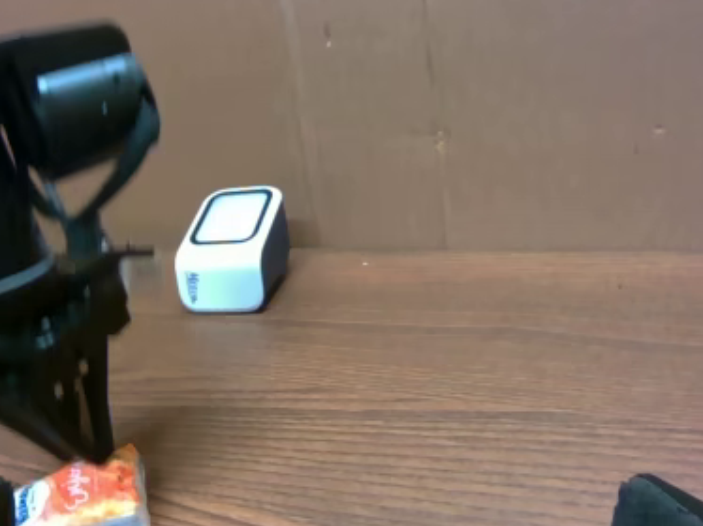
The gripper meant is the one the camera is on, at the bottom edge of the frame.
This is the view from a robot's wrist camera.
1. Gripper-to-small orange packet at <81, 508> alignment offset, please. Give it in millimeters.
left 135 millimeters; down 182 millimeters
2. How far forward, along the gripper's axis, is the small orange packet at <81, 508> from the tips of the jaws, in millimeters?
179 millimeters
